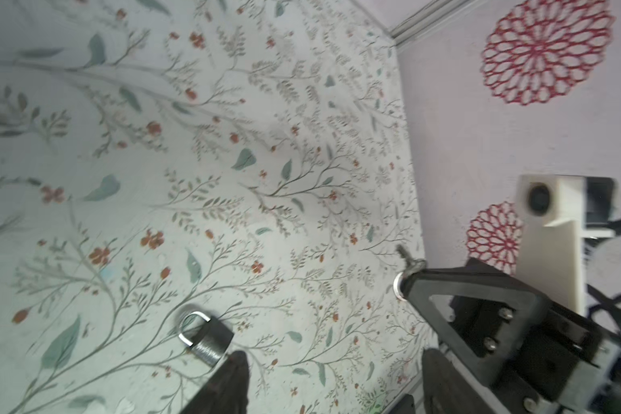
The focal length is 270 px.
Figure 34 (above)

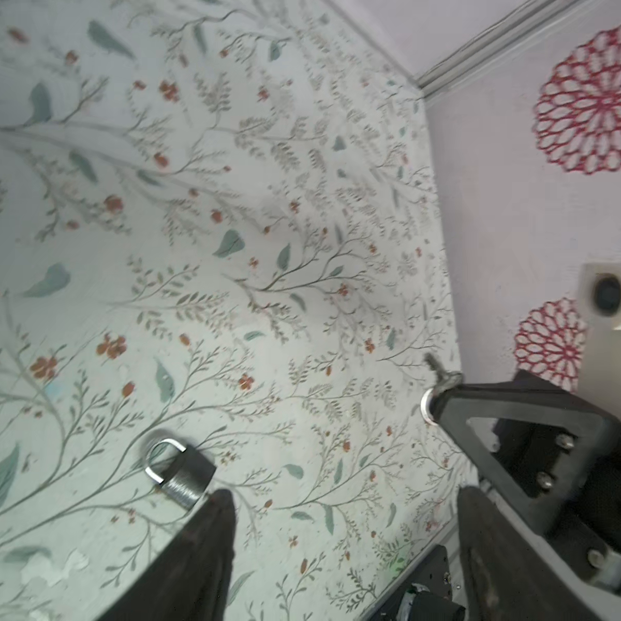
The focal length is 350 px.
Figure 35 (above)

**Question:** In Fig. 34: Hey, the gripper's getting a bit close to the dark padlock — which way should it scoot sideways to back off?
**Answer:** right

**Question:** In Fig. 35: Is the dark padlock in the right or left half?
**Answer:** left

